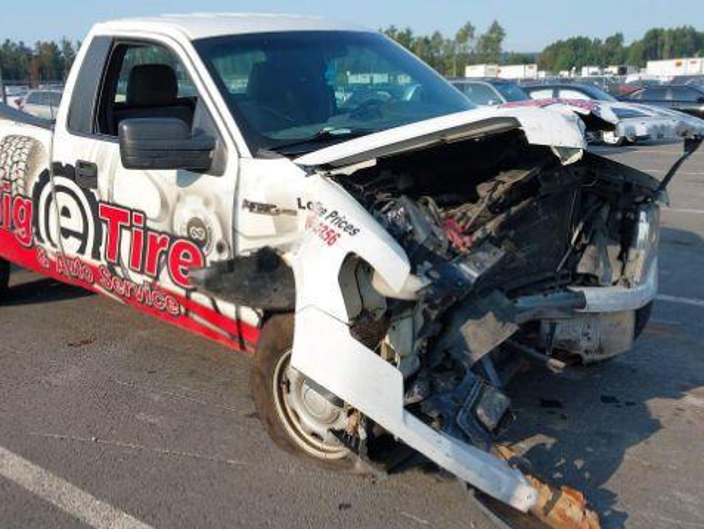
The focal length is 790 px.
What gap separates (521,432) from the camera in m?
3.86

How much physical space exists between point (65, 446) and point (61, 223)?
4.77 feet

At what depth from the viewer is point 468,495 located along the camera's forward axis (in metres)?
3.14

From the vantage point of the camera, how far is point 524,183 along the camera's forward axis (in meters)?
3.66

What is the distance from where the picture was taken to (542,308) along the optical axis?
3484 millimetres

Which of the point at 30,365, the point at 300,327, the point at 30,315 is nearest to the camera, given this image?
the point at 300,327

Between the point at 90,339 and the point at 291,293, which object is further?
the point at 90,339

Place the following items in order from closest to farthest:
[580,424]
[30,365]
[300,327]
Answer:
[300,327] → [580,424] → [30,365]

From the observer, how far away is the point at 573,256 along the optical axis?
4.09 metres

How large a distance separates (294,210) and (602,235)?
5.61ft

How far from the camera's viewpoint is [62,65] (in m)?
49.7

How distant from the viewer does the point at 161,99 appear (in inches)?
194

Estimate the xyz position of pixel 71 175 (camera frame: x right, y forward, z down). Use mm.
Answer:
(-1593, 4460, -507)

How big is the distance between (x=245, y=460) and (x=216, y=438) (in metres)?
0.28

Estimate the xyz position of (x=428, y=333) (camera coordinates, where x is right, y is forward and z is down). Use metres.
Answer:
(0.30, 3.11, 0.27)

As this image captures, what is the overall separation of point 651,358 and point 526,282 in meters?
1.53

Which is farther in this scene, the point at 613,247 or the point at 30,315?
the point at 30,315

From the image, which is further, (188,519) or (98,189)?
(98,189)

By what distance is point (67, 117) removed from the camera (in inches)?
181

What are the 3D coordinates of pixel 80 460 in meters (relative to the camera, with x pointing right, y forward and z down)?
(-1.25, 3.62, 0.90)

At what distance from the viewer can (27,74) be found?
52.2 m

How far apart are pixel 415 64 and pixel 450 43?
63.0m

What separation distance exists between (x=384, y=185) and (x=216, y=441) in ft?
4.87
